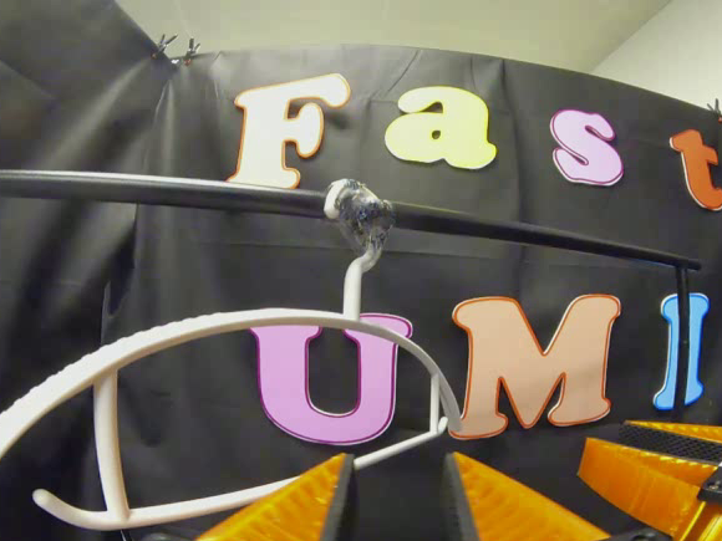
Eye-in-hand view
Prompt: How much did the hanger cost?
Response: Can't tell from the photo.

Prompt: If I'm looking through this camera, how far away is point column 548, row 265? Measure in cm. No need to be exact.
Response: ~60 cm

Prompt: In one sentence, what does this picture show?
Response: It shows a gripper's orange-yellow fingers near a white clothes hanger on a black bar, with colorful letters on a black backdrop behind it.

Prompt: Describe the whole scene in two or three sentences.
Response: A white hanger hangs from a dark horizontal bar in front of a black backdrop. Large colorful letters on the backdrop spell out "Fast" and "UMI". Orange-yellow gripper fingers reach in from the bottom of the view.

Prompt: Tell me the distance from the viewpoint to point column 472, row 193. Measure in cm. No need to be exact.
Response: ~59 cm

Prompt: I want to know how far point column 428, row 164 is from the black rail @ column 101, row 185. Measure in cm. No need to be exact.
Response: ~53 cm

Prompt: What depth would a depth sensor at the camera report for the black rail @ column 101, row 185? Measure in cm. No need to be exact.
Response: ~15 cm

